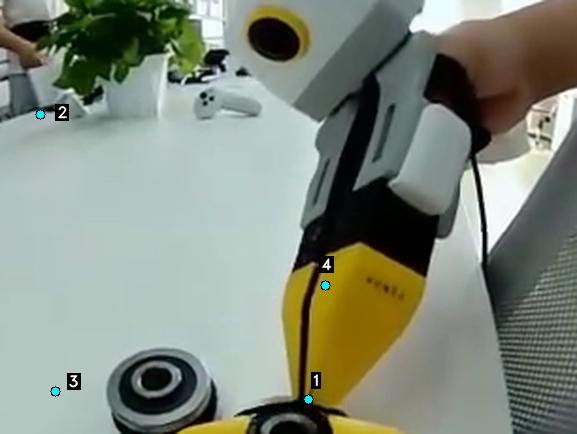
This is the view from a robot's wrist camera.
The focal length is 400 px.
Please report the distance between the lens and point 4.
approximately 4.5 in
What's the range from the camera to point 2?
approximately 38.9 in
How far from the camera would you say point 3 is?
approximately 5.8 in
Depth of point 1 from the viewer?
approximately 4.2 in
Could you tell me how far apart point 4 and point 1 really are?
approximately 1.3 in
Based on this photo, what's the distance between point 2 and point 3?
approximately 44.1 in
